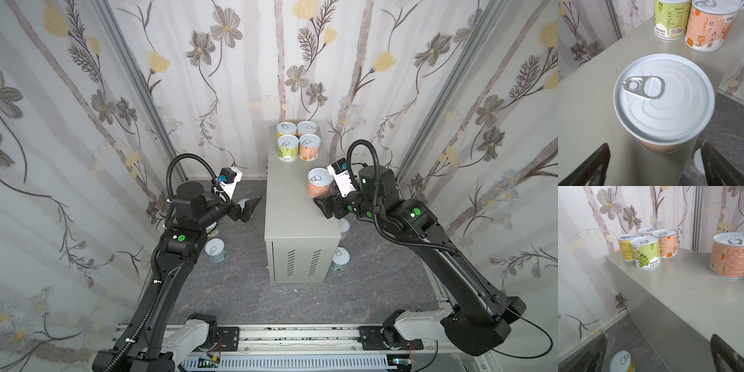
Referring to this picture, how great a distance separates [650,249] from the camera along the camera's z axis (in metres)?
0.25

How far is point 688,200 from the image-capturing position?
2.214 feet

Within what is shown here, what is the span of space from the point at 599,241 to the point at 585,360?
0.47 meters

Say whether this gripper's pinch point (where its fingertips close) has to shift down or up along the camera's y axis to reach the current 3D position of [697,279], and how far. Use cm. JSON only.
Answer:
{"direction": "up", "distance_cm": 4.9}

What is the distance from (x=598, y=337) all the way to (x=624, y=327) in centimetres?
51.6

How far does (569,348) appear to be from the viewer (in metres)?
0.53

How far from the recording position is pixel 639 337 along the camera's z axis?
0.50 m

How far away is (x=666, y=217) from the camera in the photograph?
62.6cm

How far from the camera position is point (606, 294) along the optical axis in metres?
0.56

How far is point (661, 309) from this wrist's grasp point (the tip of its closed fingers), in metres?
0.09

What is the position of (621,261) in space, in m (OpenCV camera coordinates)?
(-0.094, -0.053, 0.343)

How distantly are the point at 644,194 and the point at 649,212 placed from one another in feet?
0.25

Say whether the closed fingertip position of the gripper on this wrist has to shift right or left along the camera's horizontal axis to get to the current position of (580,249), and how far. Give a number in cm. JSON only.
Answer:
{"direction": "left", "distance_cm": 28.3}

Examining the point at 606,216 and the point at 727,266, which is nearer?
the point at 727,266

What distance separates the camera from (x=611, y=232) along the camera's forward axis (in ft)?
1.56

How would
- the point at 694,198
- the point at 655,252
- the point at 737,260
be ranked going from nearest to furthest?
the point at 737,260 → the point at 655,252 → the point at 694,198

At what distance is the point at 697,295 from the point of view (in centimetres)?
17.3

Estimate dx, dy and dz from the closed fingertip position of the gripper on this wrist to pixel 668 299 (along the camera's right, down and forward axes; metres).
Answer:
(0.025, -0.017, 0.084)

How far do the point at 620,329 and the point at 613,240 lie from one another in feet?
1.38

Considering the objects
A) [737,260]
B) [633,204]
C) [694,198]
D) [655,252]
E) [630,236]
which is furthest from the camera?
[694,198]

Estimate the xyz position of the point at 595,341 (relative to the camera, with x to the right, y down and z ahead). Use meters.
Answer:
(-0.042, 0.044, 0.082)

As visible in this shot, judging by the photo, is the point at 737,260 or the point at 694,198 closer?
the point at 737,260

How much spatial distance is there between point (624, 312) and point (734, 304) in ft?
1.96

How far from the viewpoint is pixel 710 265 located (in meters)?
0.22

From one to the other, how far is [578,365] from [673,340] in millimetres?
185

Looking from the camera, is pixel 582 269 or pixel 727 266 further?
pixel 582 269

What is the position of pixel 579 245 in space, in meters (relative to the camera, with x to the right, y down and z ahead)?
(-0.278, -0.123, 0.425)
